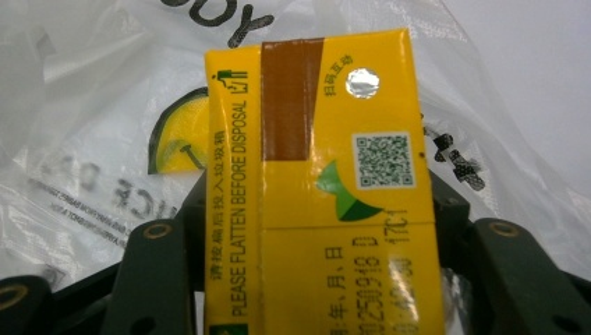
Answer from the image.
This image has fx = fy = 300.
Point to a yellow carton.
(328,182)

